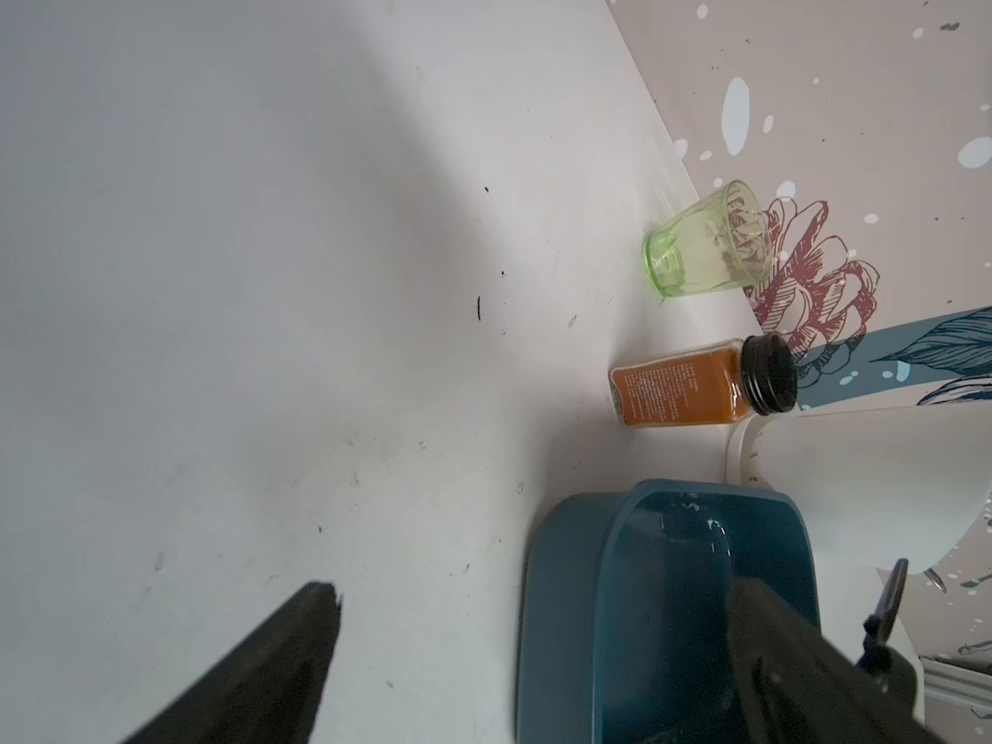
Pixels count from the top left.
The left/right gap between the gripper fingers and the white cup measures 24.7cm right.
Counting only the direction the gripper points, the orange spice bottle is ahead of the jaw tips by 15.0cm.
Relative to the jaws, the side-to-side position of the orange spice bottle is 11.0cm right.
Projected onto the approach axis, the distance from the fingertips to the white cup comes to 16.9cm.
